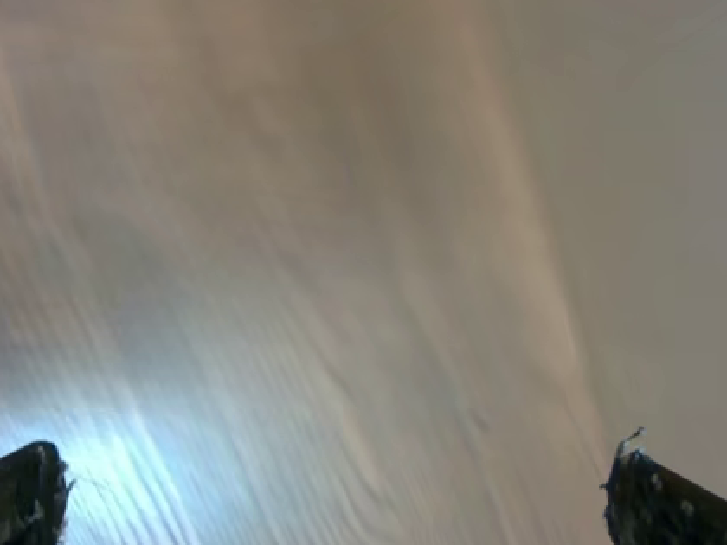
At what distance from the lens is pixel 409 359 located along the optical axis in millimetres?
408

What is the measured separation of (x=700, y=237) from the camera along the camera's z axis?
427 millimetres

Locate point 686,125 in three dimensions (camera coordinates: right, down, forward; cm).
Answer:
(23.0, -10.5, 40.7)

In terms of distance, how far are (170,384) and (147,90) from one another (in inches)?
6.52

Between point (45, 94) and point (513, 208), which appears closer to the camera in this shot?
point (45, 94)

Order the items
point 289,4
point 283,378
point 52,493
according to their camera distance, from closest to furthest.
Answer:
point 52,493 < point 283,378 < point 289,4

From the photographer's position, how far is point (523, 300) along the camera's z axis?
0.49 metres

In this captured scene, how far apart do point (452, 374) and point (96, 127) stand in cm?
29.5

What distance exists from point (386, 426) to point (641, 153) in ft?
0.93

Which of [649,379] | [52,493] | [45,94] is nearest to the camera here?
[52,493]

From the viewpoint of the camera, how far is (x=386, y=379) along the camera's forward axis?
39.5cm

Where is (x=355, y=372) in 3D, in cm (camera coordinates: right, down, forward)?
(-0.5, 6.8, 37.9)

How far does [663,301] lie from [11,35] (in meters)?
0.48

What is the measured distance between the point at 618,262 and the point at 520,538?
0.24 metres

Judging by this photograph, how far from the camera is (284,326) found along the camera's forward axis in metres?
0.35

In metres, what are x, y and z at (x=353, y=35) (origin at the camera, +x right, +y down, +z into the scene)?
(-0.007, -0.171, 0.406)

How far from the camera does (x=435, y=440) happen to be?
41.6 cm

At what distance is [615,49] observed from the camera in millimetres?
421

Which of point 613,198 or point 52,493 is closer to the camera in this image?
point 52,493

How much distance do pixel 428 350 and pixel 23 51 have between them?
1.024ft

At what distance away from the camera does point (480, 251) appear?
463 mm

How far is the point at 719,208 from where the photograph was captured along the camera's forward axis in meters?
0.41
